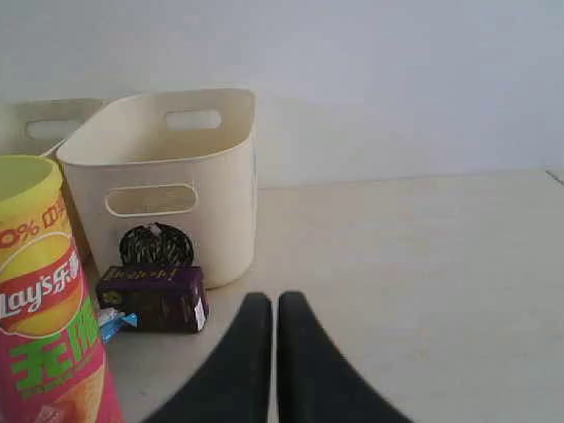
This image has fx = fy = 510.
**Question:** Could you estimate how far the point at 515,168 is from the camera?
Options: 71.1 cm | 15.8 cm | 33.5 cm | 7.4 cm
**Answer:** 71.1 cm

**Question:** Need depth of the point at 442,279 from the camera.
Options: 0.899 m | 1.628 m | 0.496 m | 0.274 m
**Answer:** 0.496 m

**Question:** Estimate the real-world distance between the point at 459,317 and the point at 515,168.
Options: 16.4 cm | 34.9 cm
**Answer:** 34.9 cm

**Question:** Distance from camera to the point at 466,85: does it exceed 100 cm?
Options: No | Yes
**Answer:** No

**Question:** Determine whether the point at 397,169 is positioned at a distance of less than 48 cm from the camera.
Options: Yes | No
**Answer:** No

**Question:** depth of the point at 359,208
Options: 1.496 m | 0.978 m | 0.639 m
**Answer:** 0.639 m

